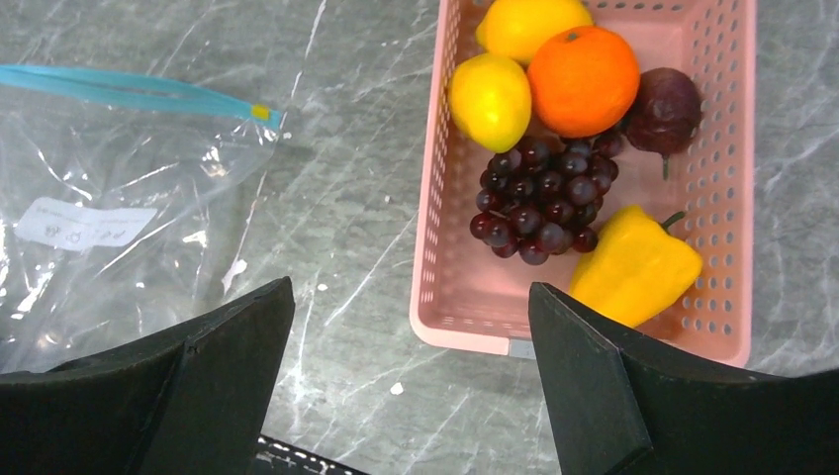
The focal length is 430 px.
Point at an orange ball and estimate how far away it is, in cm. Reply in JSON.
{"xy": [584, 71], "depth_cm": 27.9}
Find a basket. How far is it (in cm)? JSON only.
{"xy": [686, 35], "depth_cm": 35.6}
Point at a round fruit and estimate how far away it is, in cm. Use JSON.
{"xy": [488, 86], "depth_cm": 27.7}
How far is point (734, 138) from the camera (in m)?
0.281
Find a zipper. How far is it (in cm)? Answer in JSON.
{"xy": [135, 91], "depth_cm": 35.1}
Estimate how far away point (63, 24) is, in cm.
42.9
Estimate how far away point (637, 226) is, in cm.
28.7
